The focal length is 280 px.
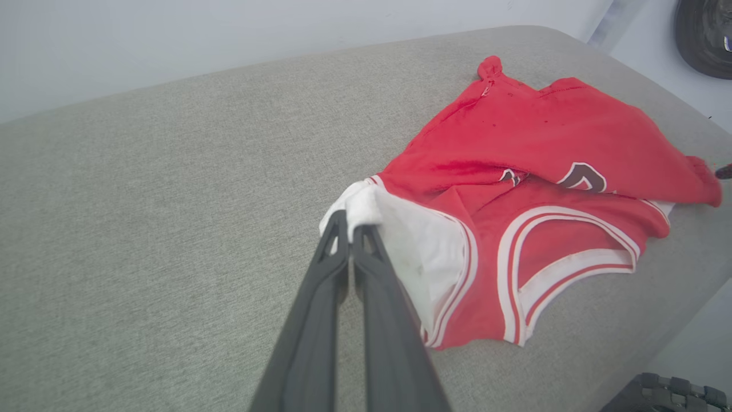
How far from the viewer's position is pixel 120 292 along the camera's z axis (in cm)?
19.1

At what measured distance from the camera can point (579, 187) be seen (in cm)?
25.1

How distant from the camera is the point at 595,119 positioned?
0.293m

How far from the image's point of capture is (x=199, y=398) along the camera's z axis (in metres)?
0.163

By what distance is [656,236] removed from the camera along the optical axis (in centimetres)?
25.6

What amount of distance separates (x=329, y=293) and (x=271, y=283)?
0.495ft

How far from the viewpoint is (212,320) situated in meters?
0.186

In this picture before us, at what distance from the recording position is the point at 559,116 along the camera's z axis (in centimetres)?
31.3

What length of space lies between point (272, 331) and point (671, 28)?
133.6cm

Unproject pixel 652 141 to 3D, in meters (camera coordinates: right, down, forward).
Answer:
(0.306, -0.058, 0.286)

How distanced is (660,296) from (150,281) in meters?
0.423

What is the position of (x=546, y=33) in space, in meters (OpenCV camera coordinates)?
(0.347, -0.313, 0.527)

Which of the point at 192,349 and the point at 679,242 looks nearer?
the point at 192,349

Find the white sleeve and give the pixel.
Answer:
(417, 245)

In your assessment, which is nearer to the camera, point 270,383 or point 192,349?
point 270,383

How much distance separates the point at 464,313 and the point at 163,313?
0.206m

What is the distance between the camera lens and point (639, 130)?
0.939 ft

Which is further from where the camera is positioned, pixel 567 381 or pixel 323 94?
pixel 323 94
